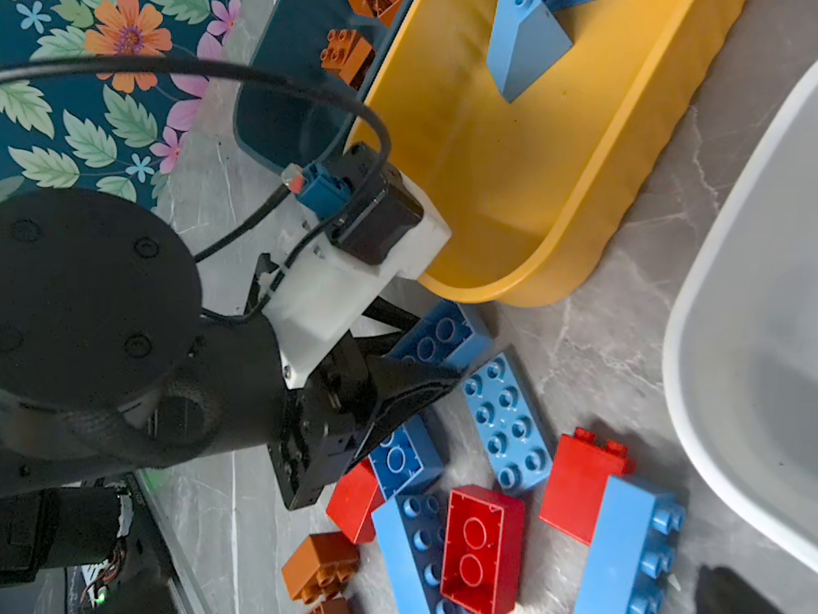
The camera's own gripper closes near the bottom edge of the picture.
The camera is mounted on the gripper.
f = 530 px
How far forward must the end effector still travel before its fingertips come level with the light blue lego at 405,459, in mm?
163 millimeters
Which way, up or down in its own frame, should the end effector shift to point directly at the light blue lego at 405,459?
down
